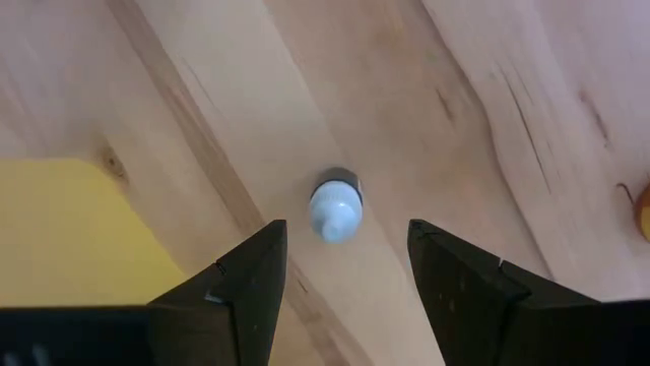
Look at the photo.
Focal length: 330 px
Query: How far am I from the small white-capped food coloring bottle near (335, 206), measured at the fingertips?
Result: around 0.018 metres
